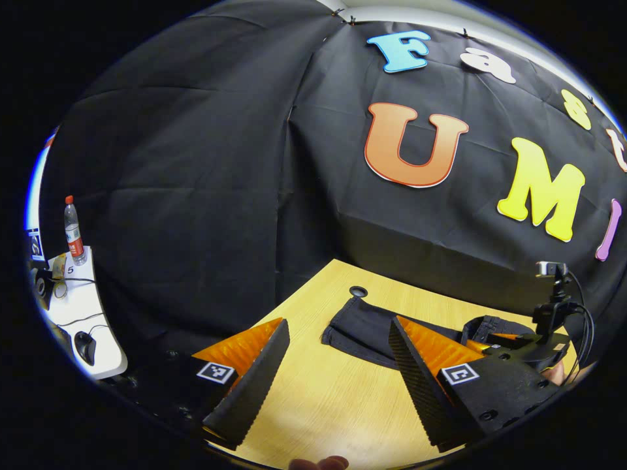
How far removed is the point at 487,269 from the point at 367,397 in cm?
52.9

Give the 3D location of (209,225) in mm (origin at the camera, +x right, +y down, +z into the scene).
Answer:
(-327, -34, 595)

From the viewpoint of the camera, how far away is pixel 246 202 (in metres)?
0.64

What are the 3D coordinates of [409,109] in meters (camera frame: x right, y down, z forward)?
(0.274, -0.443, 0.483)

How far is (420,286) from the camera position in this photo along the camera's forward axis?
58.8cm

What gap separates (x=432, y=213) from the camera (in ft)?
1.71

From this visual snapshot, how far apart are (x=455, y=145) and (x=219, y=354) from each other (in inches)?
26.85

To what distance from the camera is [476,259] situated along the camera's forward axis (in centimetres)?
46.9

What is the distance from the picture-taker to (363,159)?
1.928 feet

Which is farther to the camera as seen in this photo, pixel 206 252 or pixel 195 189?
pixel 206 252

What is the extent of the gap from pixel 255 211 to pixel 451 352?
67.1 centimetres

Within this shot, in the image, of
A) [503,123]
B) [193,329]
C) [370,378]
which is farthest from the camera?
[193,329]

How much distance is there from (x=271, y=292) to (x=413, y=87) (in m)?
0.99

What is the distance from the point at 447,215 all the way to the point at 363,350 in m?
0.46

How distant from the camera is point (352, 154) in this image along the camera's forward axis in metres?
0.60

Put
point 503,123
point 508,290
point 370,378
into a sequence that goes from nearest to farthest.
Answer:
point 370,378, point 503,123, point 508,290

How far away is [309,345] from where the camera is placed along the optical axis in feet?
1.04

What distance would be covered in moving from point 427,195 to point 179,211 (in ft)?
2.36

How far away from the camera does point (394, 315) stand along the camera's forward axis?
0.42m

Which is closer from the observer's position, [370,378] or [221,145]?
[370,378]

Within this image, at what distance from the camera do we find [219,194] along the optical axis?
583 millimetres

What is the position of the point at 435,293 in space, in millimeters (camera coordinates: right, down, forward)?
(380, 213, 557)

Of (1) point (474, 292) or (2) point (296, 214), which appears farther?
(2) point (296, 214)
